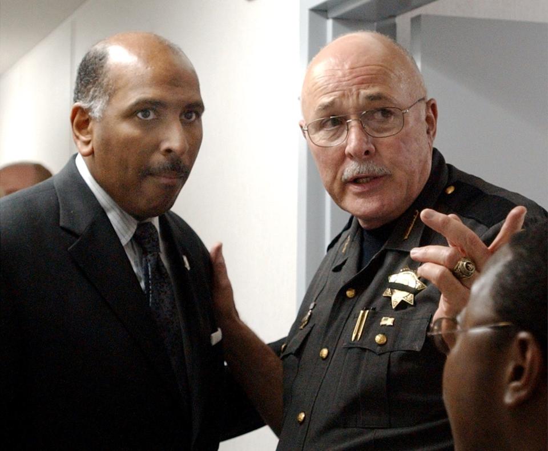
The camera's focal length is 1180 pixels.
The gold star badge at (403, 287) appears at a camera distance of 1.34 m.
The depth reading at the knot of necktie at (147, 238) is 1.39 m.
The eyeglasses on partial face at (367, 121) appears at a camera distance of 1.42 m.
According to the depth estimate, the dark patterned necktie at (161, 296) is 1.38 m from the camera.
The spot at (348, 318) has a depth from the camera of 1.39 m.
